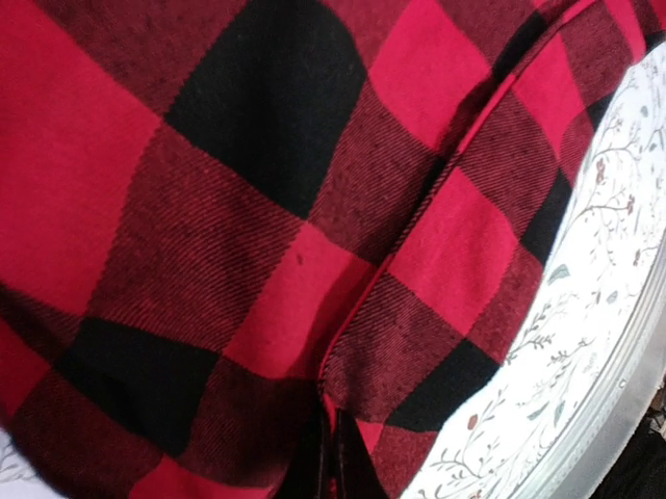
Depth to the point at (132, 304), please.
6.6 cm.
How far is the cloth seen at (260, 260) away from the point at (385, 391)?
5.5 cm.
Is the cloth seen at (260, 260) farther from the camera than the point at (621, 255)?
No.
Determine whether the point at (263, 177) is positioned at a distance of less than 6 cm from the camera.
No.
